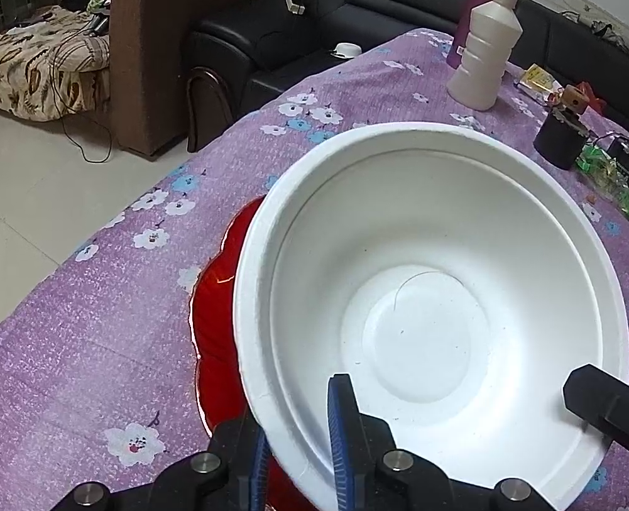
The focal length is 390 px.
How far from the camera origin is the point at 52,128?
1529mm

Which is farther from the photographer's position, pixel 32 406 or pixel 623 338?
pixel 32 406

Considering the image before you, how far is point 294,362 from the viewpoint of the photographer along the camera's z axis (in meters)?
0.126

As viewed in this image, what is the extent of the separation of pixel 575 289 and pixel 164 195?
0.806 feet

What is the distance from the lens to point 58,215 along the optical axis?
1210mm

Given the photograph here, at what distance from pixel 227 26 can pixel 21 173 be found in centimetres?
109.1

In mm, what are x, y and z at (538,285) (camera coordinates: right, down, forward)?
(102, 12, 154)

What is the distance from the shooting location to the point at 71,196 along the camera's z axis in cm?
127.4

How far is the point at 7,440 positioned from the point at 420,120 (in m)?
0.418

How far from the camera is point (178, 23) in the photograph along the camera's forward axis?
43.59 inches

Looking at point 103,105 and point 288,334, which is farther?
point 103,105

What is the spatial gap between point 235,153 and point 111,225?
0.106m

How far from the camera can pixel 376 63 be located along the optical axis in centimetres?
44.5

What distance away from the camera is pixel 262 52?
1156 mm

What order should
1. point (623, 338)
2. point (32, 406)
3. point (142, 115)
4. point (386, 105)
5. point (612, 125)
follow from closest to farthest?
point (623, 338) → point (32, 406) → point (386, 105) → point (612, 125) → point (142, 115)

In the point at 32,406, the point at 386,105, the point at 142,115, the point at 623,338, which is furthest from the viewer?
the point at 142,115

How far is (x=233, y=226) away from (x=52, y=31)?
2256mm

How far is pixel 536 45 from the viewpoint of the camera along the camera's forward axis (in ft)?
3.769

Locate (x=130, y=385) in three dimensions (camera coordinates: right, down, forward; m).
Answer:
(-0.087, 0.060, 0.160)

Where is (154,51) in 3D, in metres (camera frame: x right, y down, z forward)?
(-0.530, -0.706, 1.107)

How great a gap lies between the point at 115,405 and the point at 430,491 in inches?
5.74

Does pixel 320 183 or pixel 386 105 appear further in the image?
pixel 386 105

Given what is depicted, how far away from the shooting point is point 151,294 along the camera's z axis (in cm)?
19.4
